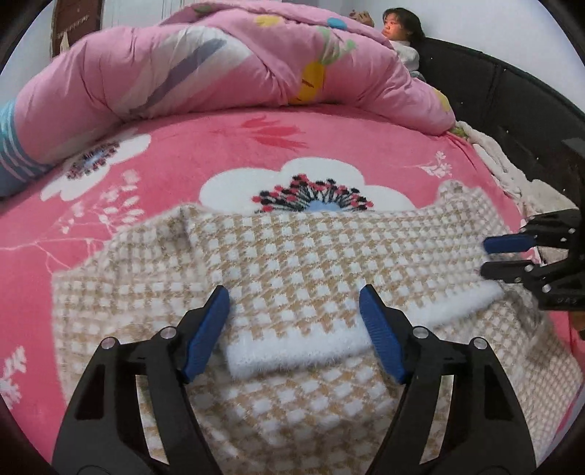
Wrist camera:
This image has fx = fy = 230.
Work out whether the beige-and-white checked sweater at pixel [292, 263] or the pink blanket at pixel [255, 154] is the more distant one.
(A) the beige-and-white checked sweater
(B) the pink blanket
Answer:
B
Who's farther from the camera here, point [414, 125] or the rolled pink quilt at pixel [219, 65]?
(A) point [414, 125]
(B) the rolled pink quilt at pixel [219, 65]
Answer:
A
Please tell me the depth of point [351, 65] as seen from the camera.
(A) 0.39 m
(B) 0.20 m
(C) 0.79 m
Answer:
A
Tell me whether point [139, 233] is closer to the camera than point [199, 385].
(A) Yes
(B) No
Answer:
B
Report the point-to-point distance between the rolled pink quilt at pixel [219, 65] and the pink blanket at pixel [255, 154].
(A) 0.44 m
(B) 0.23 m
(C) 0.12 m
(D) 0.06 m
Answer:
B
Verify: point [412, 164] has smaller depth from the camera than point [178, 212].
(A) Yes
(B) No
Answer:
B
